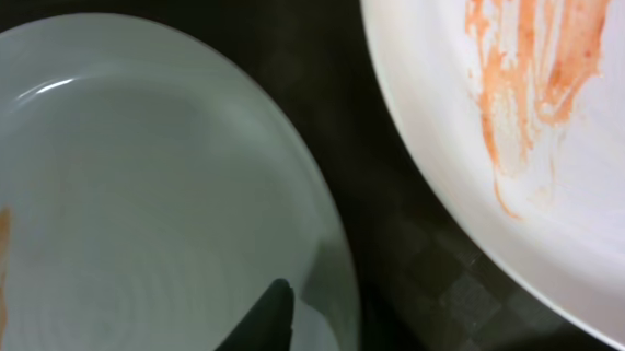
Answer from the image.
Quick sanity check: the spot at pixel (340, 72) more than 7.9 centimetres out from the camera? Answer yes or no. yes
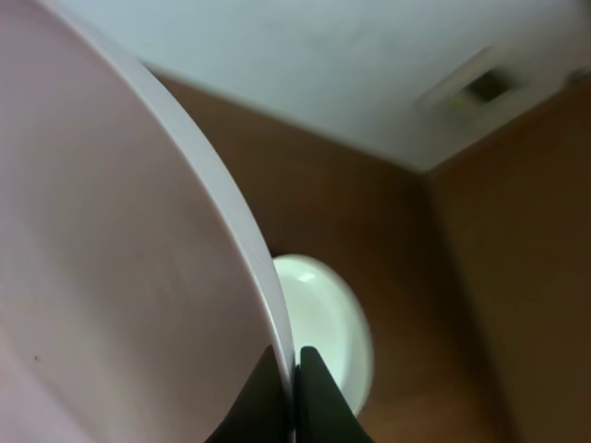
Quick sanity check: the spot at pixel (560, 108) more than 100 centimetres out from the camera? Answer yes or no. no
